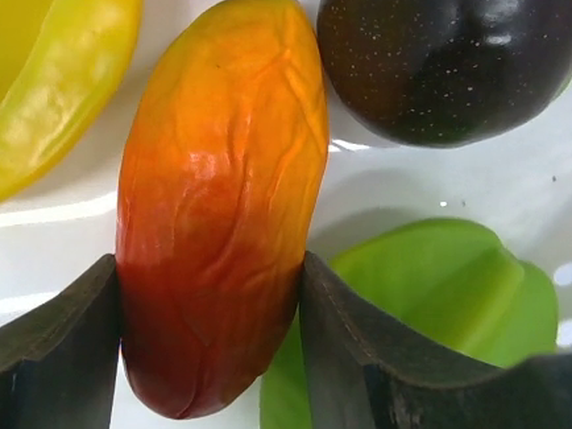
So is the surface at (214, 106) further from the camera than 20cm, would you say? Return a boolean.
false
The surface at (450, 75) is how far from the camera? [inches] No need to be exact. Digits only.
5
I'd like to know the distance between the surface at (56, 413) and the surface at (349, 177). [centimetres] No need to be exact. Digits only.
12
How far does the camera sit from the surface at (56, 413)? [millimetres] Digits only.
84
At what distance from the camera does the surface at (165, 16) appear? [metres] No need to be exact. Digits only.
0.16
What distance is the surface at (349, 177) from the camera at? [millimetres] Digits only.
172
